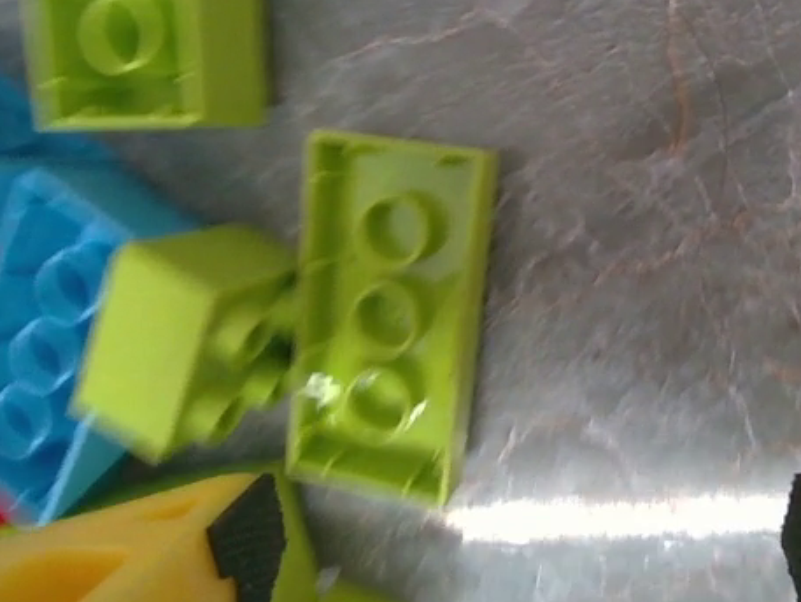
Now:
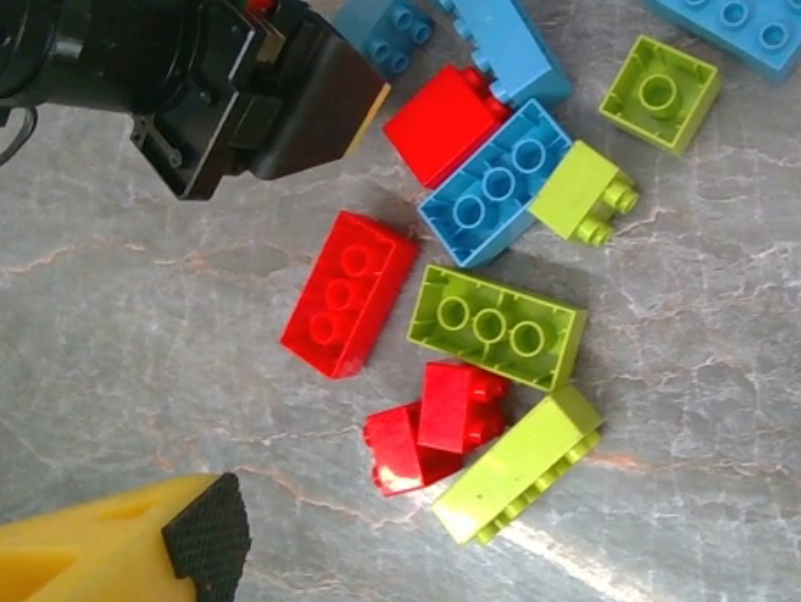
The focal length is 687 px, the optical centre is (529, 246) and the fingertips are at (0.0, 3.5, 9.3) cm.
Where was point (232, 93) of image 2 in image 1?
out of view
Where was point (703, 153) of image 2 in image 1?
[305, 92]
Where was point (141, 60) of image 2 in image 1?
out of view
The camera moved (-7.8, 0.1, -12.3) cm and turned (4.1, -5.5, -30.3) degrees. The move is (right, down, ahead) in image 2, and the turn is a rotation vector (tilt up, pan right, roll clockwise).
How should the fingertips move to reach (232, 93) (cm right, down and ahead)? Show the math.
Match in image 1: out of view, so can't triangulate
Depth ≈ 20.1 cm
Right of the camera = (x - centre x) × depth / focal length = (232 - 529) × 20.1 / 687 = -8.7 cm
Down from the camera = (y - centre y) × depth / focal length = (93 - 246) × 20.1 / 687 = -4.5 cm
From the fingertips = (right, down, depth) - fingertips = (-8.7, -4.5, 20.1) - (0.0, 3.5, 9.3) = (-8.7, -8.0, 10.8) cm
Between the fingers? no
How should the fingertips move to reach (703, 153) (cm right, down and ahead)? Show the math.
Match in image 1: (305, 92)
Lens distortion: small
With the camera's turn undone = (305, 92) rotated by (-4.1, 5.5, 30.3) degrees = (467, 72)
Parallax in x = 467 - 703 = -236 px
Pixels from centre = 467 - 529 = -62 px
Depth = (focal length × move right - pixels from centre × move ahead) / parallax = (687 × (-7.8) - (-62) × (-12.3)) / (-236) = (-5358.6 - 762.6) / (-236) = -6121.2 / (-236) = 25.9 cm
Right of the camera = (x - centre x) × depth / focal length = (703 - 529) × 25.9 / 687 = 6.6 cm
Down from the camera = (y - centre y) × depth / focal length = (153 - 246) × 25.9 / 687 = -3.5 cm
From the fingertips = (right, down, depth) - fingertips = (6.6, -3.5, 25.9) - (0.0, 3.5, 9.3) = (6.6, -7.0, 16.6) cm
Between the fingers? no
